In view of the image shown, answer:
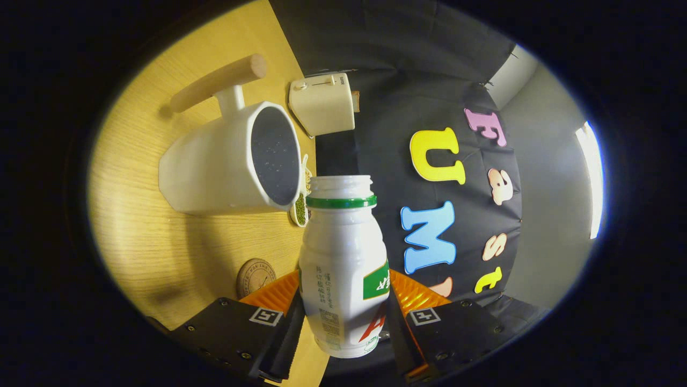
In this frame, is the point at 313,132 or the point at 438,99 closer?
the point at 313,132

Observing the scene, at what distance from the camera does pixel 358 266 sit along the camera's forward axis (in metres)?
0.09

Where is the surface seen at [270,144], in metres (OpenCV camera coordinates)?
(-0.064, -0.053, 0.129)

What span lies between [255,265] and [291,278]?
11.8cm

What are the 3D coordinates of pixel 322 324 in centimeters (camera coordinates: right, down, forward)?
(-1.8, 10.0, 9.3)

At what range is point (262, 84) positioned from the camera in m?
0.23

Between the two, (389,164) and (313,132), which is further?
(389,164)

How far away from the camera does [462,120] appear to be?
77.8 centimetres

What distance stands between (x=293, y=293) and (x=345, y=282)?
44 millimetres

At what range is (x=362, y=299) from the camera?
0.09 m

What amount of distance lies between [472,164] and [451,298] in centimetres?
86.0

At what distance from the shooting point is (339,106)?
1.308 feet

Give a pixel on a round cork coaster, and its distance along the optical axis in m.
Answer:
(255, 277), 0.190 m

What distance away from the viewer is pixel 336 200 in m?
0.09

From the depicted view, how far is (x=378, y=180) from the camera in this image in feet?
2.53

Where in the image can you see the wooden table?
(150,236)

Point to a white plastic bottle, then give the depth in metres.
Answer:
[343,258], 0.085 metres

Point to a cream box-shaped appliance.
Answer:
[323,103]

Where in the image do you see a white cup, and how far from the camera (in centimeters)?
(225, 161), 7.2 centimeters

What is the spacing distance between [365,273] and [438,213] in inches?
30.86

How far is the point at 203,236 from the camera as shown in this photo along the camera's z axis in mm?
124
